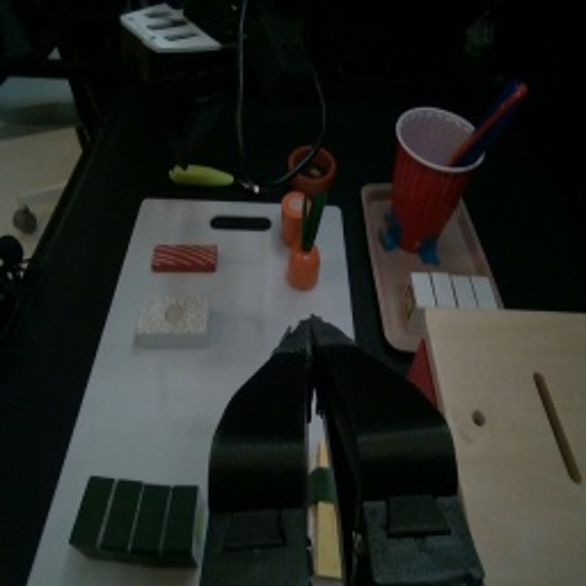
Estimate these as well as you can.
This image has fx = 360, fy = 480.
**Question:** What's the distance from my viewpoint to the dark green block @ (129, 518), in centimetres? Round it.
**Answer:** Somewhere near 26 centimetres.

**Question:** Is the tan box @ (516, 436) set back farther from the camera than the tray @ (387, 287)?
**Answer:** Nope.

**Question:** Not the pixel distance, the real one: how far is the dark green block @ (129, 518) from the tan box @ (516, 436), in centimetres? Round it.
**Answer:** Around 27 centimetres.

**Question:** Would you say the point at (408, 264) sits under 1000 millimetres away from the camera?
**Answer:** Yep.

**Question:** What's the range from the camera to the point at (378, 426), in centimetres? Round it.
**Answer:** Depth: 8 centimetres.

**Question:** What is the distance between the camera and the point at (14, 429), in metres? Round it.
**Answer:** Roughly 0.33 metres from the viewpoint.

